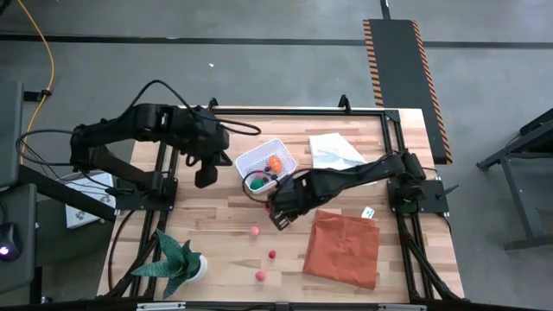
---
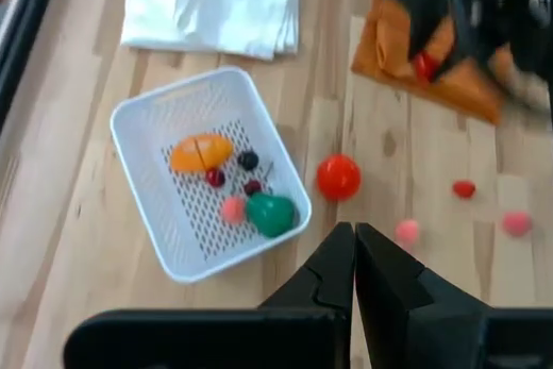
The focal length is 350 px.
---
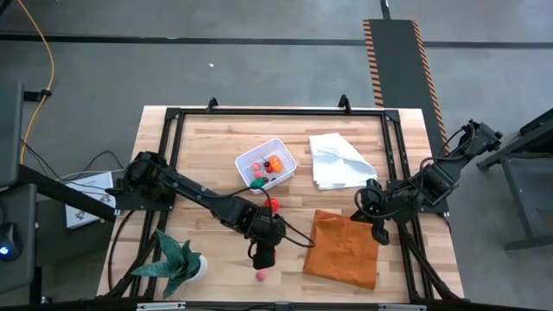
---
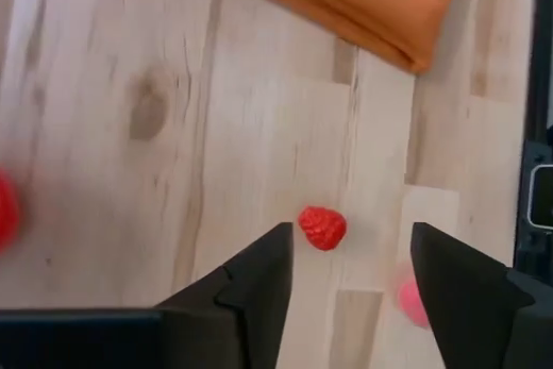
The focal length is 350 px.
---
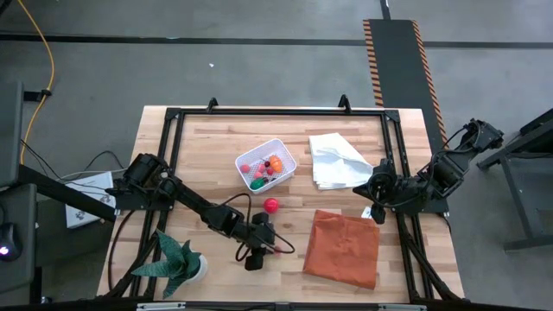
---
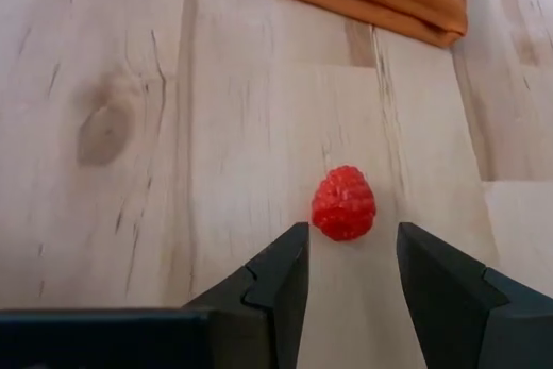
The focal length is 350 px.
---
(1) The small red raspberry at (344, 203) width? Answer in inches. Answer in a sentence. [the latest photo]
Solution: From the image, the width of the small red raspberry at (344, 203) is estimated at 0.9 inches.
